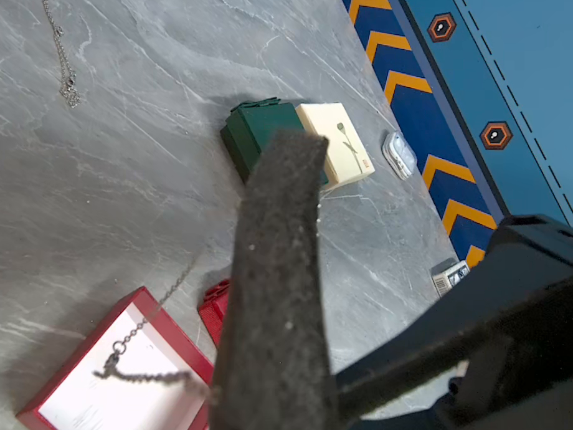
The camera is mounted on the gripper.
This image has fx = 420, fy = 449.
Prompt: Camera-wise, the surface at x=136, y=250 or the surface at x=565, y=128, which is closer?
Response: the surface at x=136, y=250

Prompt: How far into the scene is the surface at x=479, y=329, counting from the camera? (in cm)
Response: 10.5 cm

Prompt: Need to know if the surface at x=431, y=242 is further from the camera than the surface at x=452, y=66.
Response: no

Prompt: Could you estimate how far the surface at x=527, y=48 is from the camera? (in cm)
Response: 67.9 cm

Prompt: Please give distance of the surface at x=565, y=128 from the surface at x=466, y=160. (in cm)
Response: 13.9 cm

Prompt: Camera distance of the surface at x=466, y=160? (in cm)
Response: 74.1 cm

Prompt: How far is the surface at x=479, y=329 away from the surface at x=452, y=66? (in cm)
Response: 72.5 cm

